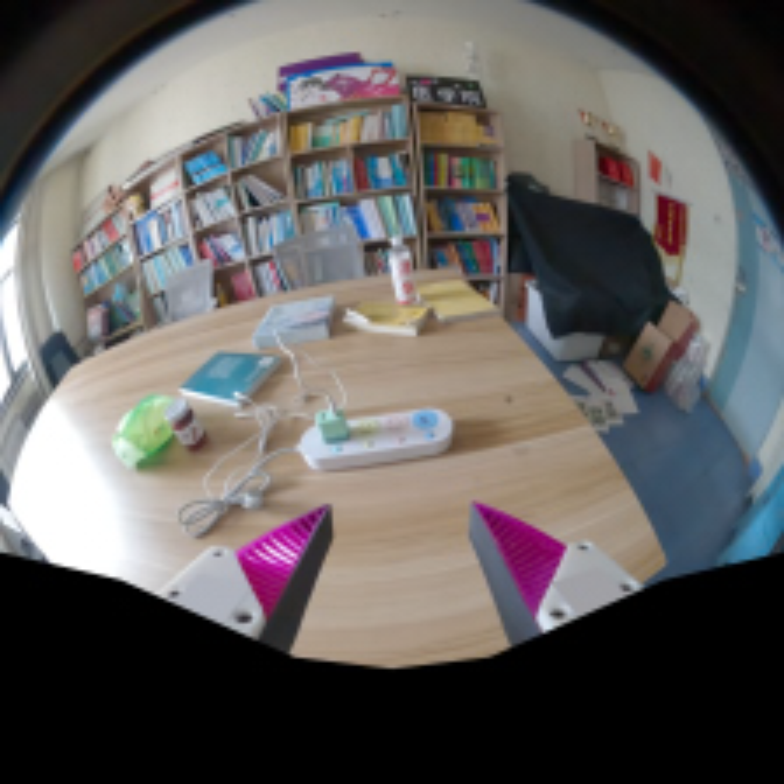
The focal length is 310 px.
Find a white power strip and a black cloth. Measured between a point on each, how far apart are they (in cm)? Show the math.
White power strip: at (379, 439), depth ≈ 44.2 cm
Black cloth: at (572, 253), depth ≈ 160.5 cm
Offset across the image ≈ 154.5 cm
Depth offset = 160.5 - 44.2 = 116.3 cm
Straight-line distance = sqrt(offset across the image^2 + depth offset^2) = sqrt(154.5^2 + 116.3^2) = 193.4 cm
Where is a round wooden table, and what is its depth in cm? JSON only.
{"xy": [526, 474], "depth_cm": 39.7}
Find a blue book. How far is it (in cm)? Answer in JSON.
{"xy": [232, 376], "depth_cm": 64.1}
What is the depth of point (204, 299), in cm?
175.3
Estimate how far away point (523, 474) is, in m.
0.398
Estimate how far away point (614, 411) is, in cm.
139.1
